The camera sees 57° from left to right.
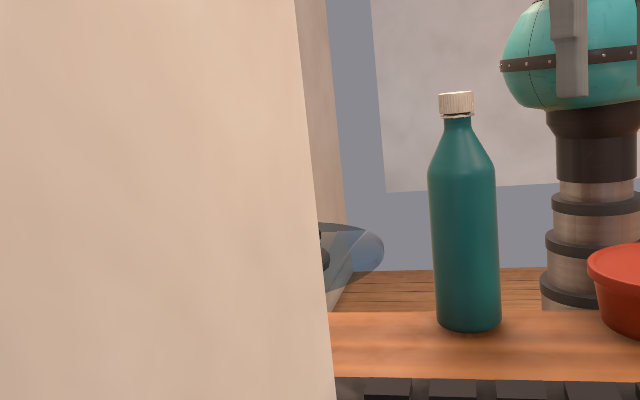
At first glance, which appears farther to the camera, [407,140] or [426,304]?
[407,140]

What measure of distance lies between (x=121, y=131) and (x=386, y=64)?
495.2cm

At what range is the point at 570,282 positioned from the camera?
2.717 ft

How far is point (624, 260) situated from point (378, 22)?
4633 mm

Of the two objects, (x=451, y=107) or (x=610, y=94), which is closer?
(x=451, y=107)

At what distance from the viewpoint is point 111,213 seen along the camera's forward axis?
132mm

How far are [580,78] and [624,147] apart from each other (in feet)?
1.546

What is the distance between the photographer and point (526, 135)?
479.0cm

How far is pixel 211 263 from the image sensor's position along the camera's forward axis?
18.0cm

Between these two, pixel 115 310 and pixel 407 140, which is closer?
pixel 115 310

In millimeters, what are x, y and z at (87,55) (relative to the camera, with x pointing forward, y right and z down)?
(126, -49, -31)

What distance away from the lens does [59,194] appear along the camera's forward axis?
0.379 ft

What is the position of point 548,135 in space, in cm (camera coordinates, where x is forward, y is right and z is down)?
(475.2, 182.8, -51.6)

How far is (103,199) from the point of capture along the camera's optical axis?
0.129m

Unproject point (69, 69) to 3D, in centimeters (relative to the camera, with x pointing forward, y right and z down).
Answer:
(12.0, -5.1, -2.6)

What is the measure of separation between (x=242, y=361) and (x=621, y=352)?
1.159 ft

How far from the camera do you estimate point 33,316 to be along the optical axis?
0.351 feet

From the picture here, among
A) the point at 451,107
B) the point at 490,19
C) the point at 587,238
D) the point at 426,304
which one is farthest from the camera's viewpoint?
the point at 490,19

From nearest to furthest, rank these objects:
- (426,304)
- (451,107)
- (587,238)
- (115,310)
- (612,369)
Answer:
(115,310) < (612,369) < (451,107) < (587,238) < (426,304)

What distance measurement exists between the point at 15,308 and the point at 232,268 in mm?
96

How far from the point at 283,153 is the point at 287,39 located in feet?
0.182

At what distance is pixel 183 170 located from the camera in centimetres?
16.6

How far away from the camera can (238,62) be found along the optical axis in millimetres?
211
